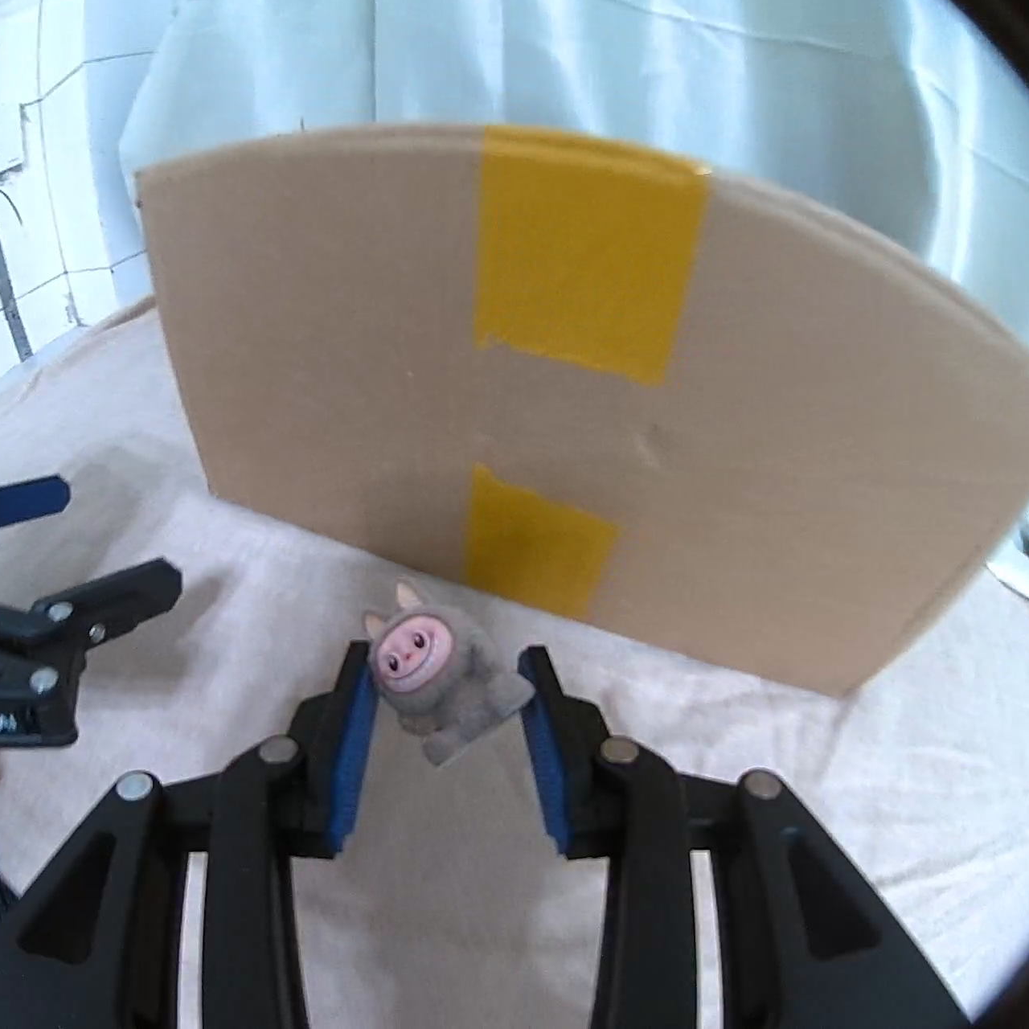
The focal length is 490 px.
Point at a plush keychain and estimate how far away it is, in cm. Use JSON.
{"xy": [435, 664], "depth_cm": 10.2}
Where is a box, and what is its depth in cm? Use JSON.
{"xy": [636, 391], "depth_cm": 11.6}
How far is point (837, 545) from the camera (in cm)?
11.5
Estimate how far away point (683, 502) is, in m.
0.132
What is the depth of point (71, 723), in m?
0.087
